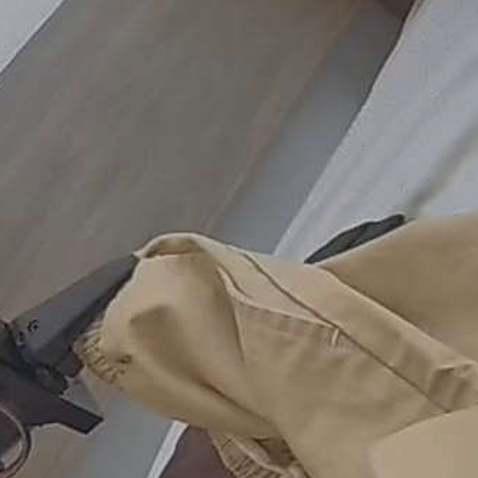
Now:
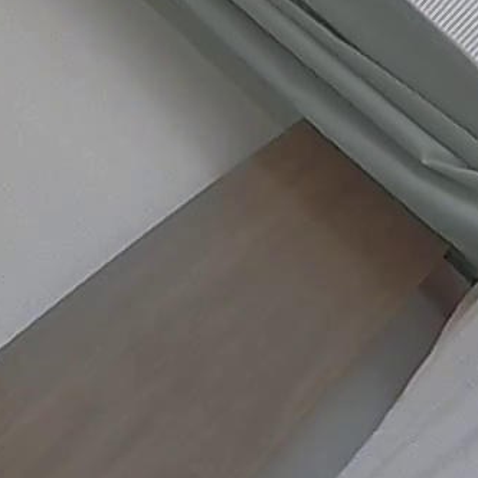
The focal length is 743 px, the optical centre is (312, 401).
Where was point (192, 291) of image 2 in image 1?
[140, 30]
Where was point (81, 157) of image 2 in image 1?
out of view
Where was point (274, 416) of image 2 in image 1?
[246, 138]
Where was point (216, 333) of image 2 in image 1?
[173, 66]
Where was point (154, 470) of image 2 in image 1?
[136, 208]
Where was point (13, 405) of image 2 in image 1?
out of view
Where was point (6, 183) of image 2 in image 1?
out of view
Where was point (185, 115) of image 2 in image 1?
out of view
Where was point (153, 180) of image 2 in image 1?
out of view
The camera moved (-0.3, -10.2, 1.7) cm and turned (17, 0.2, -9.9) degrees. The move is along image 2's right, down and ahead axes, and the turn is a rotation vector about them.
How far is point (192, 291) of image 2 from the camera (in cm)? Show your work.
Same point in image 1: (140, 30)
Lens distortion: too large to triangulate
Depth ≈ 118.5 cm
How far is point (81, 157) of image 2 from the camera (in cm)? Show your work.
Same point in image 1: out of view, so can't triangulate
Depth ≈ 121.2 cm
